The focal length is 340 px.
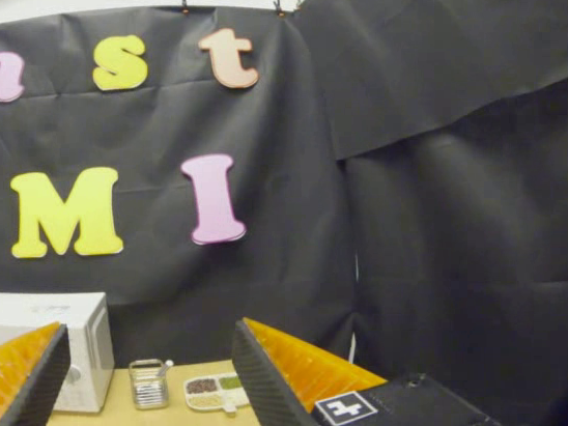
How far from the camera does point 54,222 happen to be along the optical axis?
74.2cm

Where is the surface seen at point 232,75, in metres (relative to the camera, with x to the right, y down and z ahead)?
(-0.133, -0.498, 0.978)

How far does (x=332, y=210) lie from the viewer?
1.029m

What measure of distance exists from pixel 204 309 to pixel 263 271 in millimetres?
207

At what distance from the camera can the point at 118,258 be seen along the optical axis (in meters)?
0.801

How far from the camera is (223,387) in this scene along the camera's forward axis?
2.120 ft

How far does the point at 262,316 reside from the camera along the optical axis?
932 mm

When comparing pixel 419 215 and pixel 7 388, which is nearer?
pixel 7 388

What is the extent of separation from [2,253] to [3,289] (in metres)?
0.124

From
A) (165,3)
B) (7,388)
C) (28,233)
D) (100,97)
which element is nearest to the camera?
(7,388)

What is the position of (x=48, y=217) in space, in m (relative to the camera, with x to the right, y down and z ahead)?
(-0.635, 0.020, 0.735)

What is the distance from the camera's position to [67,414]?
17.60 inches

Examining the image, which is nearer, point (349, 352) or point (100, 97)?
point (100, 97)

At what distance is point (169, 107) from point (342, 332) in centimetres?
95.9

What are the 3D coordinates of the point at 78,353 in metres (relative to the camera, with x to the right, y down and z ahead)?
(-0.327, 0.293, 0.448)

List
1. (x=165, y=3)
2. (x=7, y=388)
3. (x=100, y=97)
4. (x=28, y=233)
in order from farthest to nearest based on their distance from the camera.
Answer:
(x=165, y=3)
(x=100, y=97)
(x=28, y=233)
(x=7, y=388)

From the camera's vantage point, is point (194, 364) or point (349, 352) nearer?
point (194, 364)

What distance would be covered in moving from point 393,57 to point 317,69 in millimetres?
341

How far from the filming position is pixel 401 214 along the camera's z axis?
2.840 feet

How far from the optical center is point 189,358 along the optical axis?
83.9cm

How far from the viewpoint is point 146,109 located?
2.859 feet

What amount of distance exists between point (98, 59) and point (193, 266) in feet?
2.593

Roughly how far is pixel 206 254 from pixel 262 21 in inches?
38.03
